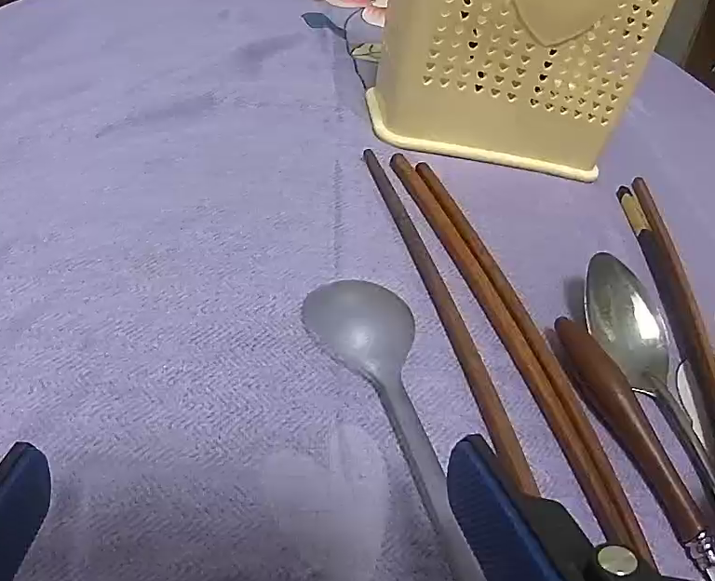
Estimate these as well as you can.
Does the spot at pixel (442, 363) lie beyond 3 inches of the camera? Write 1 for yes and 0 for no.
1

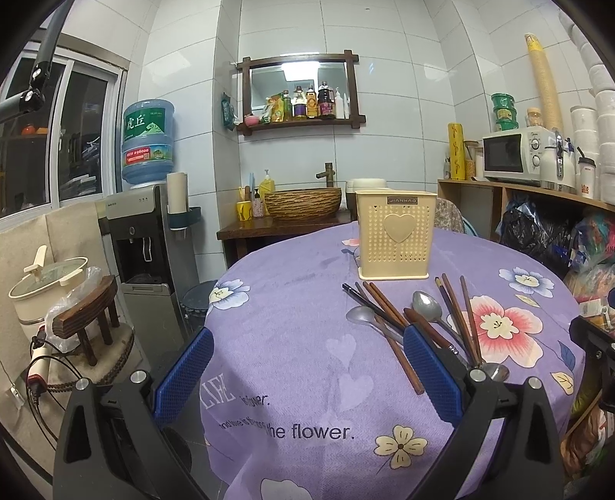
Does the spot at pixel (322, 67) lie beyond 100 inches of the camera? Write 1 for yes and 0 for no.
0

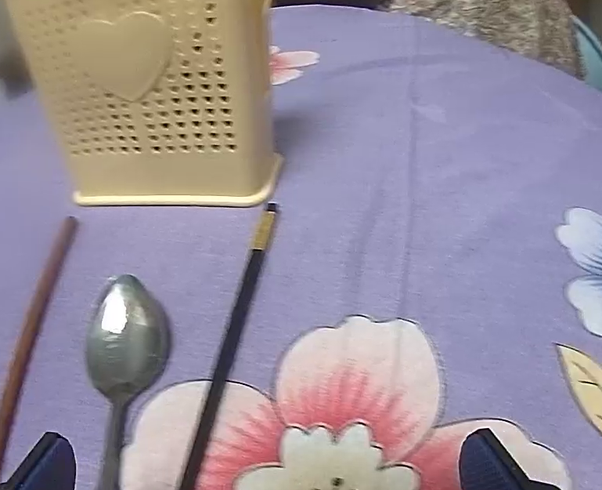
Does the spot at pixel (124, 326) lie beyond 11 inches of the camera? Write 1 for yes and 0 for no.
0

